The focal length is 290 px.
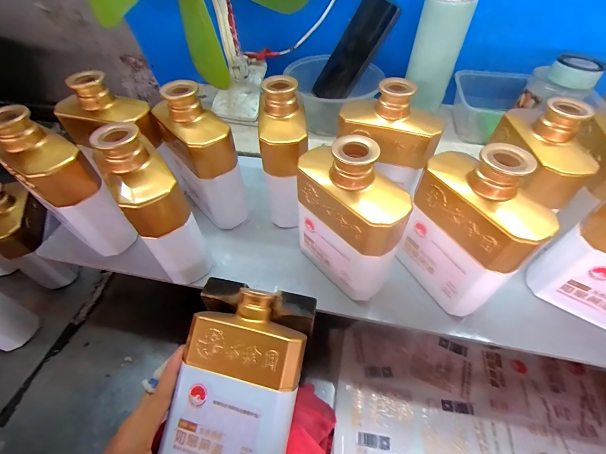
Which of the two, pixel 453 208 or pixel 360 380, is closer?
pixel 453 208

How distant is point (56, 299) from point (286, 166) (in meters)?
0.467

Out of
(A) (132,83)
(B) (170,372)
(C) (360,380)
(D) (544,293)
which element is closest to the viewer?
(B) (170,372)

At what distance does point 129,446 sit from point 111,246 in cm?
25.3

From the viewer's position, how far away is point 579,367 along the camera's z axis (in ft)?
1.275

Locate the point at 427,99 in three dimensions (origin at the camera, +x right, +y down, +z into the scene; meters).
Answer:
(0.186, -0.190, 0.435)

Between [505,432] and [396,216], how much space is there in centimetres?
32.1

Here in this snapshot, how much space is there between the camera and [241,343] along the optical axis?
268 millimetres

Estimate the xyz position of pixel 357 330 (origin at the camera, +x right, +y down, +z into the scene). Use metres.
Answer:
(0.078, 0.147, 0.416)

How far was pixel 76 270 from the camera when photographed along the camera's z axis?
0.499 metres

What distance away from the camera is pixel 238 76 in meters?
0.507

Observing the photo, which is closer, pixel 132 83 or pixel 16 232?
pixel 16 232

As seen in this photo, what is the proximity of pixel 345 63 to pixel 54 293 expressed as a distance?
61.8 centimetres

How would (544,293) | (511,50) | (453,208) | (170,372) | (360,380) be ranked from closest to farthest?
(453,208), (170,372), (544,293), (360,380), (511,50)

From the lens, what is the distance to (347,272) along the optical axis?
30.2 centimetres

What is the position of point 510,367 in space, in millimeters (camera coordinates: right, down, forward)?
(278, 188, 391)

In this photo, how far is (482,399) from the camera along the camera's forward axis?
1.205 feet

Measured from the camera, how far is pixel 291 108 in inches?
12.30

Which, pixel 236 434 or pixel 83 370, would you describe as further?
pixel 83 370

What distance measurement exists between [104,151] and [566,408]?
58.5 cm

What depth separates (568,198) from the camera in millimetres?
283

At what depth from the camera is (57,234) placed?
0.407 meters

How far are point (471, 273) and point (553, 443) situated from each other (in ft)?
0.876
